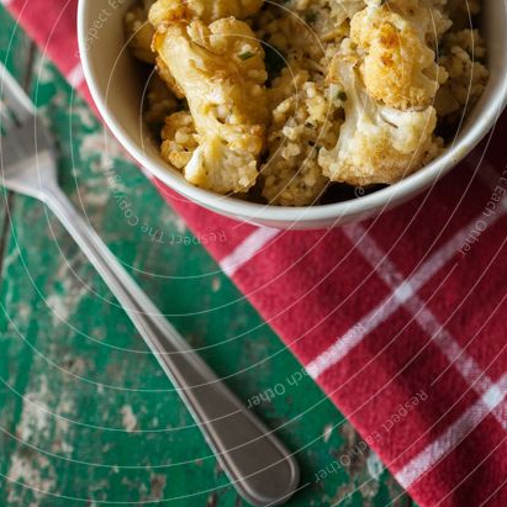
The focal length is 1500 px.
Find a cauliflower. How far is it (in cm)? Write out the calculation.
Position in the image: (215, 100)
Edge pixels: (200, 20), (228, 194)
Size in the image = √((228 - 200)² + (194 - 20)²) = 176 px
True size ≈ 5.1 cm
Depth = focal length · true size / size in the image = 1500 · 5.1 / 176 = 43.5 cm
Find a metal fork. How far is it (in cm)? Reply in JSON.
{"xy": [33, 173], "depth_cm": 54.7}
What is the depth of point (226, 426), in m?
0.512
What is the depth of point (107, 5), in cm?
46.5
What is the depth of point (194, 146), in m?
0.445
